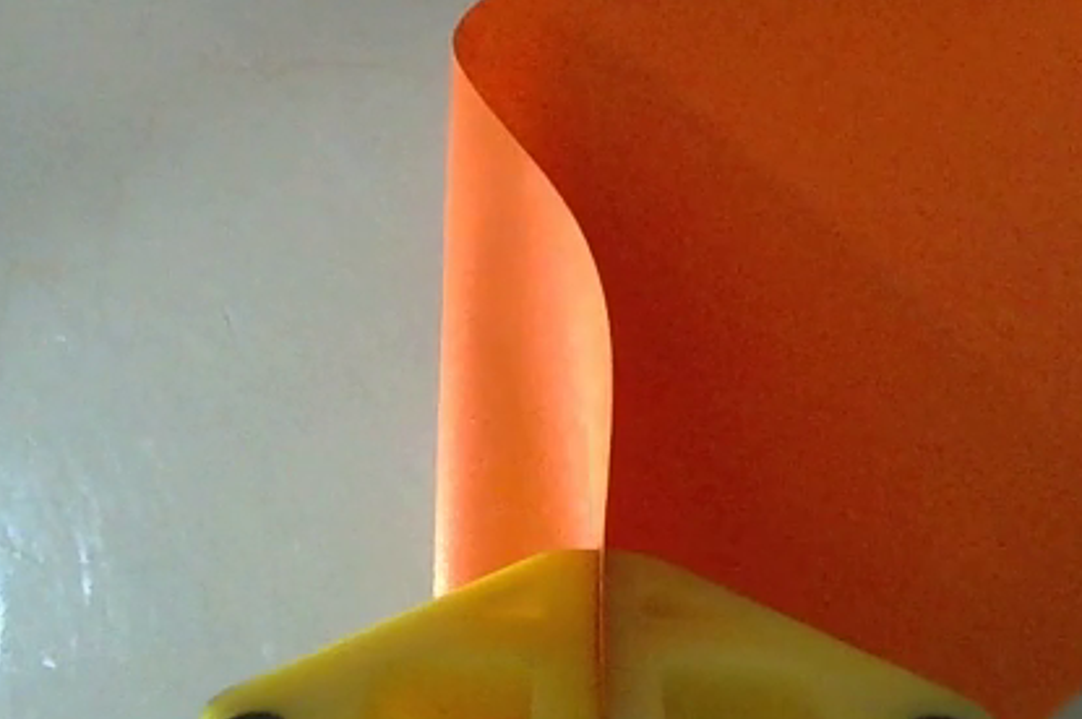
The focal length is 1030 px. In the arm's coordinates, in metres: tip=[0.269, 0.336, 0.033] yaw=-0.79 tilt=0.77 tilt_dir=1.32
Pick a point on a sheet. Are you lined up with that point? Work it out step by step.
Sheet: at (929, 264)
Where the gripper would land if lowered vertically: (684, 572)
Offset right in the image ≈ 0.027 m
Offset up in the image ≈ 0.032 m
Image right, in the arm's axes = (cos(yaw), sin(yaw)) = (cos(-0.79), sin(-0.79)) = (0.704, -0.710)
Image up, in the arm's axes = (-sin(yaw), cos(yaw)) = (0.710, 0.704)
Move = offset right × image right + offset up × image up = 0.027 × (0.704, -0.710) + 0.032 × (0.710, 0.704) = (0.042, 0.003) m
New position = tip + move = (0.269, 0.336) + (0.042, 0.003) = (0.311, 0.339) m
Length of the move = √(0.042² + 0.003²) = 0.042 m
Lined up (within 0.02 m)? 0.042 ≥ 0.02, so no
